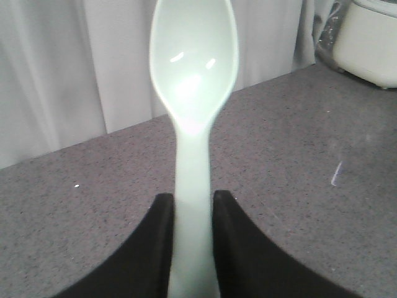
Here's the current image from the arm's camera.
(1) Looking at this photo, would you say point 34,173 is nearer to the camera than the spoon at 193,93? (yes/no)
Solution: no
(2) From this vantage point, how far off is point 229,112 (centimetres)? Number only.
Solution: 65.0
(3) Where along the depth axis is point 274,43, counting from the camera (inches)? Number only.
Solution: 27.5
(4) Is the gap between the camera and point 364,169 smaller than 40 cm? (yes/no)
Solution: no
